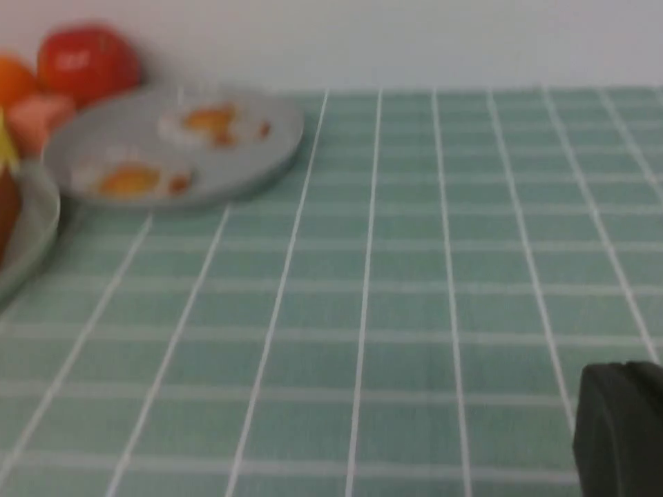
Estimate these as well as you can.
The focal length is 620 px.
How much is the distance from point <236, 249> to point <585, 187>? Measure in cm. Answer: ~23.7 cm
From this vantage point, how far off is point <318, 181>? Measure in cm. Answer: ~44.7 cm
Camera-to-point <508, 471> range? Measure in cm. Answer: ~25.3 cm
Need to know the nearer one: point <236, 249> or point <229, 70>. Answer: point <236, 249>
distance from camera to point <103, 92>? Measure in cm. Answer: ~52.1 cm
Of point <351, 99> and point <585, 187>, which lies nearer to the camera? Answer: point <585, 187>
